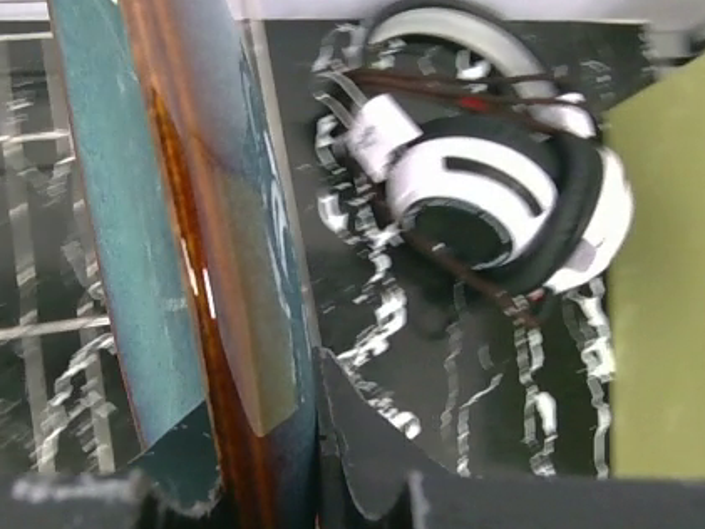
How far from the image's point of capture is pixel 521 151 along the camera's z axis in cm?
36.7

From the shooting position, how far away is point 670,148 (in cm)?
44.5

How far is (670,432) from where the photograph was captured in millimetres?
420

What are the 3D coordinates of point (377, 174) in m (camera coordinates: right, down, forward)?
(0.015, -0.055, 0.408)

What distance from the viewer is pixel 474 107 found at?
397 millimetres

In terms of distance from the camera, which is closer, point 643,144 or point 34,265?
point 34,265

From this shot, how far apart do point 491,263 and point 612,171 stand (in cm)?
8.3

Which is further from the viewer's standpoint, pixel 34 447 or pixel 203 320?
pixel 34 447

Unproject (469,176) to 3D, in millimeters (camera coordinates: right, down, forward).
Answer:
(63, -48, 364)

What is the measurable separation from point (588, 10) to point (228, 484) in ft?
1.704

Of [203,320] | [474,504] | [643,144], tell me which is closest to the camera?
[474,504]

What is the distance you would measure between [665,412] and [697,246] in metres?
0.105

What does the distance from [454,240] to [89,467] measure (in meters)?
0.248

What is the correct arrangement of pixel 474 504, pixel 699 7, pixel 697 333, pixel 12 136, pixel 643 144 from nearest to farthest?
1. pixel 474 504
2. pixel 12 136
3. pixel 697 333
4. pixel 643 144
5. pixel 699 7

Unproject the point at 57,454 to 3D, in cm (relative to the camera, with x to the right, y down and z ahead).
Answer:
(-16.5, 10.6, 35.1)

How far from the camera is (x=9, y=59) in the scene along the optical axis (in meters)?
0.380

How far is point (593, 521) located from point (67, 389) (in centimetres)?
37.4

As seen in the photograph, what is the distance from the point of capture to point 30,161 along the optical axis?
0.374 metres

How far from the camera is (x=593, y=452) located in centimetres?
45.6

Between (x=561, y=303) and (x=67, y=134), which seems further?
(x=561, y=303)

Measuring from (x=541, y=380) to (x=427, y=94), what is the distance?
206 mm

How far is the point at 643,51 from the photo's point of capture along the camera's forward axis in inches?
20.99

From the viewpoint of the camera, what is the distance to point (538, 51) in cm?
50.0
